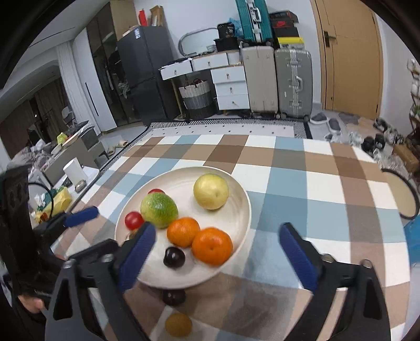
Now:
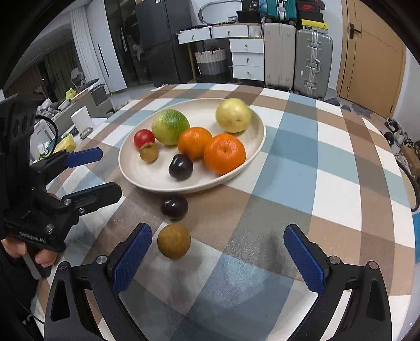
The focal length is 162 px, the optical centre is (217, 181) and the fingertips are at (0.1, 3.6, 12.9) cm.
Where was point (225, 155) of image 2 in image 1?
[212, 253]
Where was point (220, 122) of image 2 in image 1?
[200, 202]
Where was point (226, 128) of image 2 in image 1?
[208, 207]
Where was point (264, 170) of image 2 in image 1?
[253, 250]
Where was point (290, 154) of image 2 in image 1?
[279, 226]
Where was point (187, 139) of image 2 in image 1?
[175, 233]
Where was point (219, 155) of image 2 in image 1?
[207, 253]
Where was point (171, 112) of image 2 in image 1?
[156, 198]
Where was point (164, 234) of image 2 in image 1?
[169, 324]
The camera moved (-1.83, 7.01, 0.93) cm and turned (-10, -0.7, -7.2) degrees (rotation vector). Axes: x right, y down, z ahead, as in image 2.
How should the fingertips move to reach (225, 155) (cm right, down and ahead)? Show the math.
Same point in image 1: (212, 253)
Lens distortion: too large to triangulate
Depth by eye ≈ 15.8 cm
Right of the camera = (x - centre x) × depth / focal length = (225 - 217) × 15.8 / 162 = 0.8 cm
Down from the camera = (y - centre y) × depth / focal length = (155 - 181) × 15.8 / 162 = -2.5 cm
Offset = (right, down, depth) - fingertips = (0.8, -2.5, 15.8) - (0.1, 3.6, 12.9) = (0.7, -6.1, 2.9) cm
Between the fingers? no
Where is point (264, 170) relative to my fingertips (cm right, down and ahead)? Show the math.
Same point in image 1: (253, 250)
Lens distortion: too large to triangulate
Depth by eye ≈ 18.5 cm
Right of the camera ≈ 5.6 cm
Down from the camera ≈ -1.3 cm
Offset = (right, down, depth) - fingertips = (5.6, -1.3, 18.5) - (0.1, 3.6, 12.9) = (5.5, -4.9, 5.6) cm
Between the fingers? no
